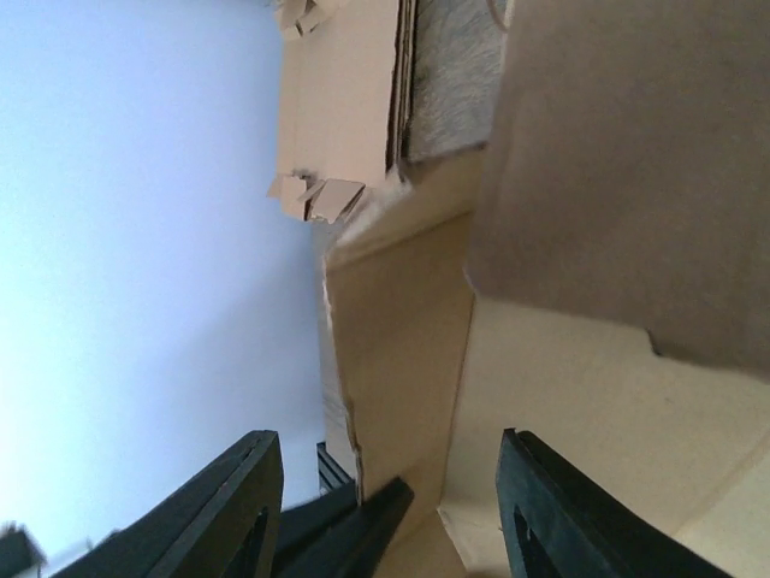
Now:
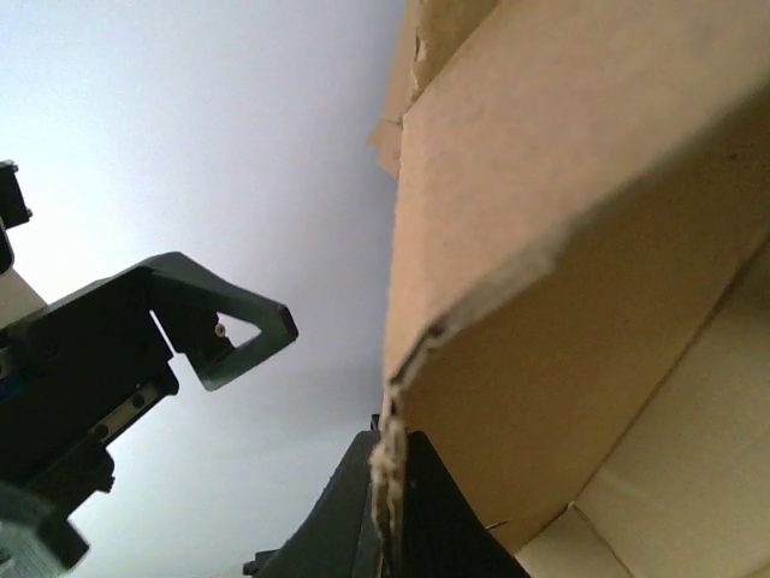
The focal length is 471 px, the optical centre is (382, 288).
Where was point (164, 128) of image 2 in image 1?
[68, 211]
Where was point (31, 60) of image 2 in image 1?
out of view
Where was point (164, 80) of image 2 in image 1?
[61, 167]
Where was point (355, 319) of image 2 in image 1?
[284, 357]
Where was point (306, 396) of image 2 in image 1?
hidden
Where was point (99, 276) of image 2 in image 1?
[16, 367]
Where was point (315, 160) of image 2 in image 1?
[221, 220]
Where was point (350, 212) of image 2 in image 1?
[262, 261]
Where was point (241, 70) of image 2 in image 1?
[137, 149]
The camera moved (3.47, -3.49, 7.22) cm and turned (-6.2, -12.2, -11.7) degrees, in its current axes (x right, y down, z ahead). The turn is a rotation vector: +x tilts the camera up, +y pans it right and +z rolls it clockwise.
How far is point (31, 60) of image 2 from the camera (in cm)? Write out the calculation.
In image 1: out of view, so can't triangulate
Depth by eye ≈ 54.6 cm
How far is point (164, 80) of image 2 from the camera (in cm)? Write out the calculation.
In image 1: (61, 167)
Lens distortion: small
Corrected for the turn = (61, 167) rotated by (6.2, 12.2, 11.7) degrees = (214, 78)
Disparity in x = 214 − 164 = 50 px
Pixels from centre = 214 − 382 = -168 px
Depth = (focal length × move right − pixels from centre × move ahead) / disparity = (471 × 3.47 − (-168) × 7.22) / 50 = (1634.37 − (-1212.96)) / 50 = 2847.33 / 50 = 56.9 cm
